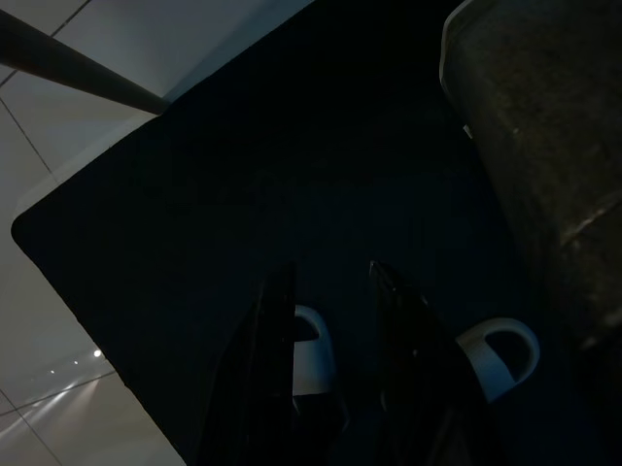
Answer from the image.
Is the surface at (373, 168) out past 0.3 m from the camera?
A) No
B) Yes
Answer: B
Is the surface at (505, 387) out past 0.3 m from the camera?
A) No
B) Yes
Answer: B
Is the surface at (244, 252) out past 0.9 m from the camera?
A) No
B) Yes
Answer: A
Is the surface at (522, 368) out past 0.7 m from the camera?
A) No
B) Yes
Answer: A
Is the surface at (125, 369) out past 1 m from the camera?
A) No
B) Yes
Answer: A
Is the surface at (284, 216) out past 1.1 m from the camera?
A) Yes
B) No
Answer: B
